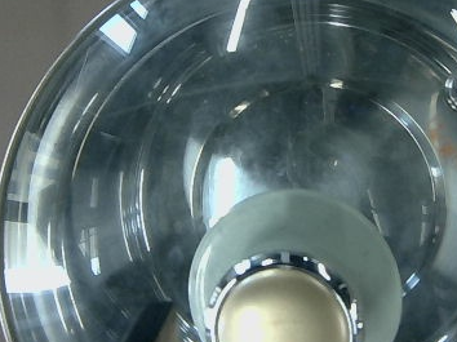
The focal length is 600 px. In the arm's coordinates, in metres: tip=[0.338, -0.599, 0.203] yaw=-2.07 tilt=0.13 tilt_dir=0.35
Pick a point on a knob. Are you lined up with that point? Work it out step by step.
Knob: pixel (283, 331)
Where the gripper would land: (356, 296)
Offset right in the picture ≈ -0.020 m
Offset up in the picture ≈ -0.007 m
Picture right, in the arm's axes = (cos(yaw), sin(yaw)) = (cos(-2.07), sin(-2.07)) = (-0.479, -0.878)
Picture up, in the arm's axes = (-sin(yaw), cos(yaw)) = (0.878, -0.479)
Move = offset right · picture right + offset up · picture up = -0.020 · (-0.479, -0.878) + (-0.007) · (0.878, -0.479) = (0.003, 0.021) m
New position = tip + move = (0.338, -0.599) + (0.003, 0.021) = (0.341, -0.578) m
Distance to move = √(0.003² + 0.021²) = 0.021 m
Lined up (within 0.02 m)? 0.021 ≥ 0.02, so no
